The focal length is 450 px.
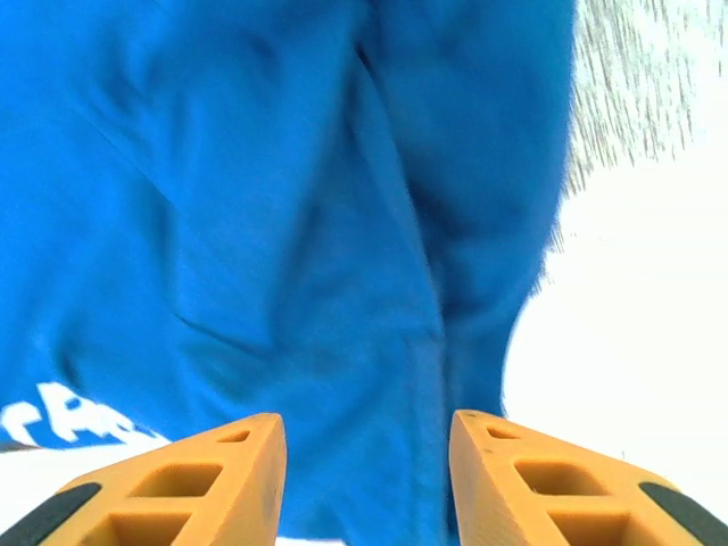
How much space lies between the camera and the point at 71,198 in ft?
0.674

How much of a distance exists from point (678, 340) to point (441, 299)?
0.084m

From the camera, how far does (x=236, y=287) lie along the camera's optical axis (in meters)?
0.172

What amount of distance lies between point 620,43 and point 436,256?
0.309ft

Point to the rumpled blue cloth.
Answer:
(284,228)

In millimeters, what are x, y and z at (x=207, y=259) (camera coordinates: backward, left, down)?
(-172, 61, -5)

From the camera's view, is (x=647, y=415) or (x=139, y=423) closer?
(x=647, y=415)

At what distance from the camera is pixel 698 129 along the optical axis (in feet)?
0.481

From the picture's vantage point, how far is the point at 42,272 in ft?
0.699

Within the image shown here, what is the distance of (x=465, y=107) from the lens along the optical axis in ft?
0.517

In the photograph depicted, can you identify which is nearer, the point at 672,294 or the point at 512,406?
the point at 672,294

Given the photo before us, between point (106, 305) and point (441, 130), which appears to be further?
point (106, 305)

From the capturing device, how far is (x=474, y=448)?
0.076 metres

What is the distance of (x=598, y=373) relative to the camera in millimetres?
166

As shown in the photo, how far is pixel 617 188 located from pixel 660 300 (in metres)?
0.043

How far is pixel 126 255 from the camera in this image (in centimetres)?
20.1

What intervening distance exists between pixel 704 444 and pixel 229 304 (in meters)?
0.183

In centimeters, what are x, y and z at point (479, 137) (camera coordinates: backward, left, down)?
(-15.8, -4.0, -4.8)
